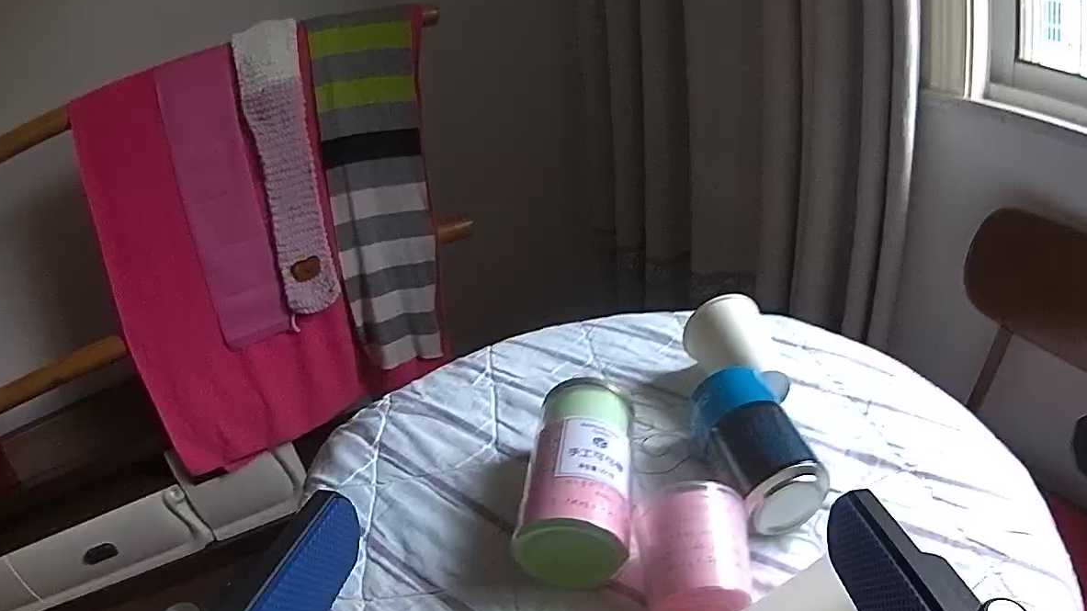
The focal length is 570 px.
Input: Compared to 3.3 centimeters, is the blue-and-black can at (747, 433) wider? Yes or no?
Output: yes
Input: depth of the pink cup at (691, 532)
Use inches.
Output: 10.9 inches
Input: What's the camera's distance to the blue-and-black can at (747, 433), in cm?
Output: 34.2 centimeters
